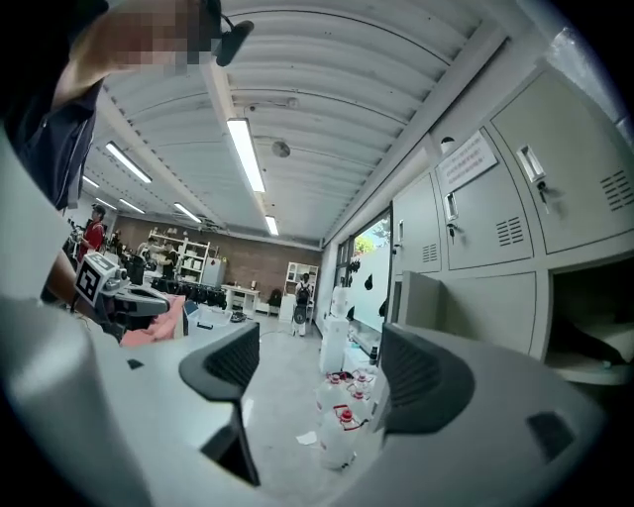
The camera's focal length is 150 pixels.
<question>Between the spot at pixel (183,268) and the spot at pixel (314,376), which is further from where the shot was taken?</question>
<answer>spot at pixel (183,268)</answer>
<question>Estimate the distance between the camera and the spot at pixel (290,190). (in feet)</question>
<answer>8.6</answer>
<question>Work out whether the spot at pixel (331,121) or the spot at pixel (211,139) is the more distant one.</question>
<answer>spot at pixel (211,139)</answer>
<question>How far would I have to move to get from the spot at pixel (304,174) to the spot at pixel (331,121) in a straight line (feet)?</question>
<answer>3.2</answer>
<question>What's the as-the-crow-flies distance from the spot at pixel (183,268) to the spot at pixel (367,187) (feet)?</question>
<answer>19.1</answer>
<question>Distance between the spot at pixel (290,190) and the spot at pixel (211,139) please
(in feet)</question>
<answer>5.0</answer>
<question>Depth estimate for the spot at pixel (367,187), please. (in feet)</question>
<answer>6.7</answer>
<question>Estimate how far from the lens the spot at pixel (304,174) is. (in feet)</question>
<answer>7.1</answer>
